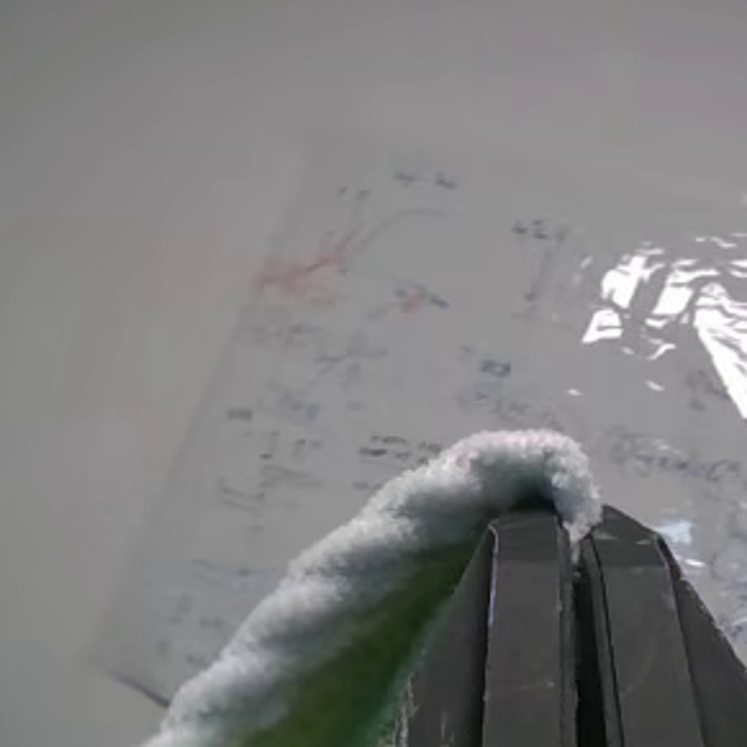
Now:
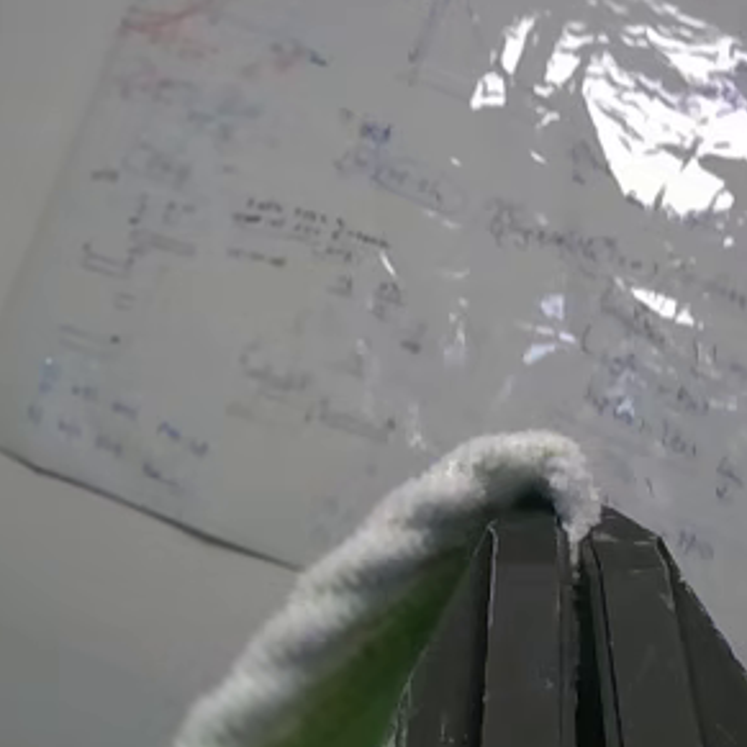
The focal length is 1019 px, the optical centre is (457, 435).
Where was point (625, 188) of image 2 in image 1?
[744, 412]
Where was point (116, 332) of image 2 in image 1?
[246, 564]
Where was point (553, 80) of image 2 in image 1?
[666, 313]
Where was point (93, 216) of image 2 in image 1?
[227, 453]
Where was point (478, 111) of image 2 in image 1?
[594, 344]
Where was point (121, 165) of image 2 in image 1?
[255, 405]
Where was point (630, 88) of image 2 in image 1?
[743, 317]
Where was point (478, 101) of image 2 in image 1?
[594, 335]
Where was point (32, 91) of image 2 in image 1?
[175, 340]
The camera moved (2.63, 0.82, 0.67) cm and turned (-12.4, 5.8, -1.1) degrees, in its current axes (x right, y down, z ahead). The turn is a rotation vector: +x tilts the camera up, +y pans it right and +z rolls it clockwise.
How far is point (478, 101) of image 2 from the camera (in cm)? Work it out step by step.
In image 1: (594, 335)
Lens distortion: small
With the camera's turn undone = (594, 335) rotated by (12.4, -5.8, 1.1) degrees = (498, 107)
Shift in x = 498 − 478 = 20 px
Pixels from centre = 498 − 457 = 41 px
Depth = (focal length × move right − pixels from centre × move ahead) ÷ shift = (1019 × 2.63 − 41 × 0.67) ÷ 20 = (2679.97 − 27.47) ÷ 20 = 2652.5 ÷ 20 = 132.6 cm
